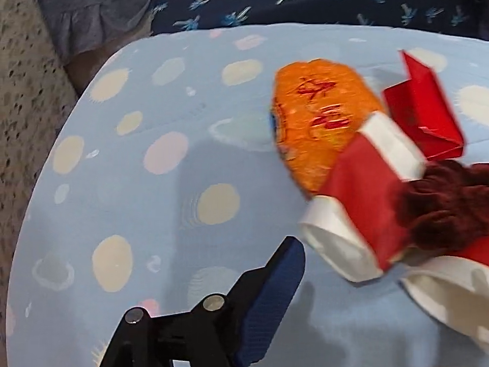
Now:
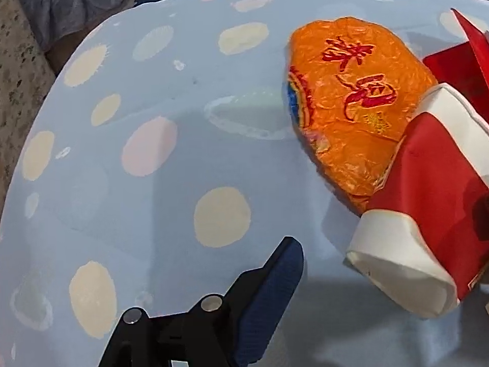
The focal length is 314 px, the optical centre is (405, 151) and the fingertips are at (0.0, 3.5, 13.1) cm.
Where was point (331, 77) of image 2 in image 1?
[302, 106]
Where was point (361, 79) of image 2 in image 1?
[324, 108]
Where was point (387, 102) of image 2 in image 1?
[344, 125]
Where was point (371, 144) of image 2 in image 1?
[327, 155]
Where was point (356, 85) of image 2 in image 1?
[320, 112]
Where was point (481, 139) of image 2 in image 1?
[402, 152]
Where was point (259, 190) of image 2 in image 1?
[247, 186]
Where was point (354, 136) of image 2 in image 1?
[315, 149]
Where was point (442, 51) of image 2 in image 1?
[398, 85]
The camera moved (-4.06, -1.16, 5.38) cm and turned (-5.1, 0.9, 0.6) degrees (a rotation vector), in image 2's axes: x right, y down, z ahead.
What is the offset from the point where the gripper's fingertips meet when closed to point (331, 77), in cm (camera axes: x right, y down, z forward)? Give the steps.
Same point in image 1: (302, 106)
Lens distortion: too large to triangulate
Depth ≈ 16.8 cm
Right of the camera ≈ -4.1 cm
Down from the camera ≈ -4.1 cm
Offset = (right, down, depth) - fingertips = (-4.1, -4.1, 16.8) - (0.0, 3.5, 13.1) = (-4.1, -7.6, 3.7) cm
Would closing now pinch that exact spot? no
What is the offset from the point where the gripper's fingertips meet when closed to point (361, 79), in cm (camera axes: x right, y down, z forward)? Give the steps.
Same point in image 1: (324, 108)
Lens distortion: small
Corrected for the turn = (324, 108) rotated by (5.1, -0.9, -0.6) degrees = (317, 80)
Parallax in x = 317 - 361 = -44 px
Pixels from centre = 317 - 405 = -88 px
Depth = (focal length × move right - pixels from centre × move ahead) / parallax = (314 × (-4.06) - (-88) × 5.38) / (-44) = (-1274.84 - (-473.44)) / (-44) = -801.4 / (-44) = 18.2 cm
Right of the camera = (x - centre x) × depth / focal length = (361 - 405) × 18.2 / 314 = -2.6 cm
Down from the camera = (y - centre y) × depth / focal length = (79 - 151) × 18.2 / 314 = -4.2 cm
Offset = (right, down, depth) - fingertips = (-2.6, -4.2, 18.2) - (0.0, 3.5, 13.1) = (-2.6, -7.7, 5.1) cm
Would closing now pinch that exact spot? no
